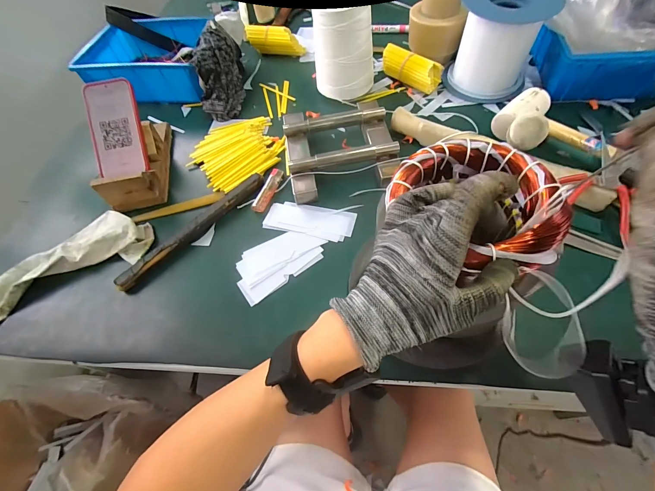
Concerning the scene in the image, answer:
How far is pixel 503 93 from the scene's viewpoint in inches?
22.92

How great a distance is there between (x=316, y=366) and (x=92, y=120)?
55.9cm

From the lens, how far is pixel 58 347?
1.312 ft

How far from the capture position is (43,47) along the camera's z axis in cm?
135.9

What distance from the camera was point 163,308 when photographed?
1.382 feet

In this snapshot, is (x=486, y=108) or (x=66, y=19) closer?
(x=486, y=108)

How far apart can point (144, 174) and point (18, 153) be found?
117.5 cm

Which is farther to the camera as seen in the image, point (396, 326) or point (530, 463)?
point (530, 463)

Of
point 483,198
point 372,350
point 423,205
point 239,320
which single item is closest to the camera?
point 483,198

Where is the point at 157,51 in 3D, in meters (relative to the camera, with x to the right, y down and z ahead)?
(-0.396, -0.451, 0.722)

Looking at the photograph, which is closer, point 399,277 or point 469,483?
point 399,277

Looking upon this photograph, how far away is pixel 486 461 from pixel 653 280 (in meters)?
0.462

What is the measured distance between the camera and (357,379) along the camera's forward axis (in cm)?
25.0

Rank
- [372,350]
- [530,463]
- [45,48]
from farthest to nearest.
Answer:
[45,48]
[530,463]
[372,350]

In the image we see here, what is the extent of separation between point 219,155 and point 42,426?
77.2 cm

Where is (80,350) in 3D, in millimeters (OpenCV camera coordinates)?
(-315, 134, 395)

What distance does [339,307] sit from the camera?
215mm

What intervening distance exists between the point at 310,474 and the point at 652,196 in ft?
1.658

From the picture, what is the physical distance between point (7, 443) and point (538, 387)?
100.4 cm

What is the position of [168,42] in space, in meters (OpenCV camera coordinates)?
(-0.361, -0.461, 0.703)

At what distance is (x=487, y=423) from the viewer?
950 millimetres

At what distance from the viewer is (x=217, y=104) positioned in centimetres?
61.2

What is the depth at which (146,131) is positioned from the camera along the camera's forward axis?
0.531 m
